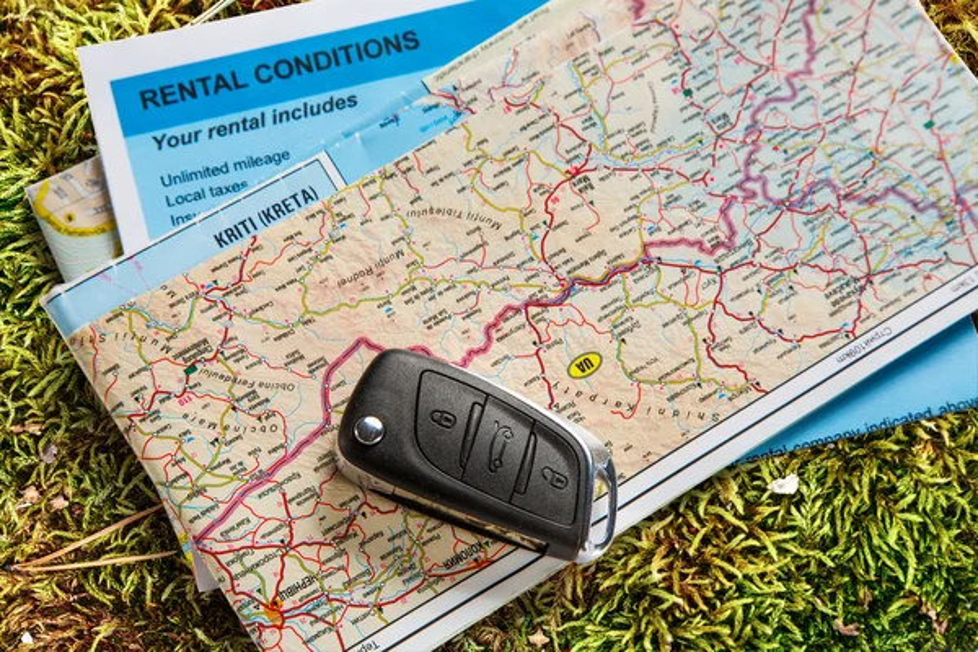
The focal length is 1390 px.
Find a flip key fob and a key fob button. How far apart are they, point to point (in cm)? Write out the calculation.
Flip key fob: pixel (476, 457), depth ≈ 35.4 cm
Key fob button: pixel (447, 421), depth ≈ 35.4 cm
Offset across the image ≈ 1.2 cm
Depth offset = 35.4 - 35.4 = 0.0 cm
Straight-line distance = sqrt(offset across the image^2 + depth offset^2) = sqrt(1.2^2 + 0.0^2) = 1.2 cm
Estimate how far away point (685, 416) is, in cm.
38.9
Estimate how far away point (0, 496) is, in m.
0.394
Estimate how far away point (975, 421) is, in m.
0.403
